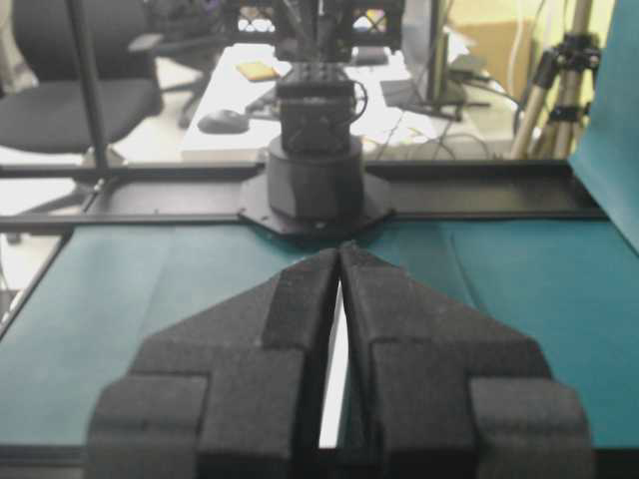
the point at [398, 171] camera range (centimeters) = 95.1
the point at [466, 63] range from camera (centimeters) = 178.5
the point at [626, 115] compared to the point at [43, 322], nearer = point at [43, 322]
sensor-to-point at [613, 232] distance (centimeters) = 81.4
